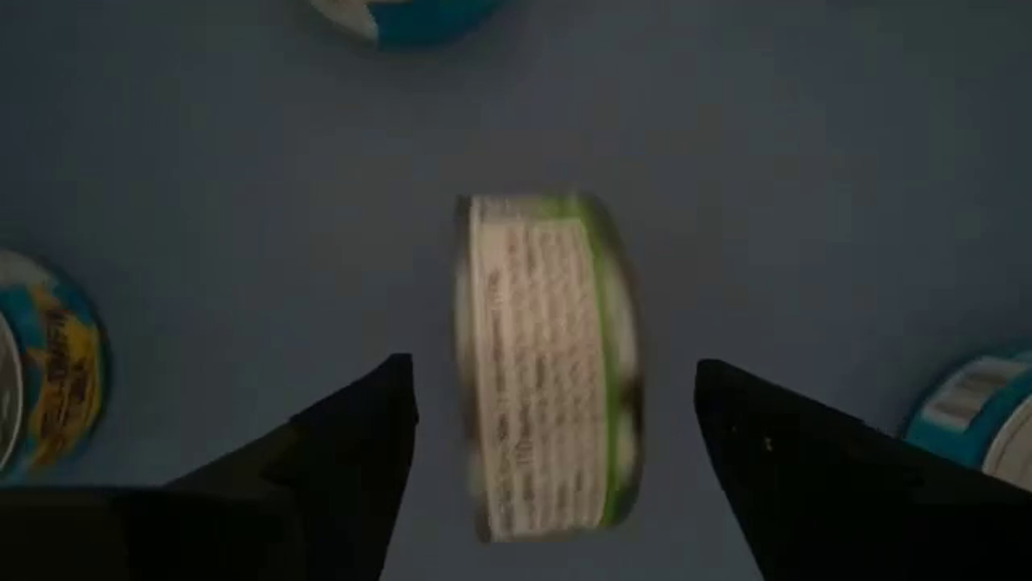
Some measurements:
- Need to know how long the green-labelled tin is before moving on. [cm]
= 7.0
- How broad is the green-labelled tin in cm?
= 3.3
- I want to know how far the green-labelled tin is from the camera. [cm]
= 9.4
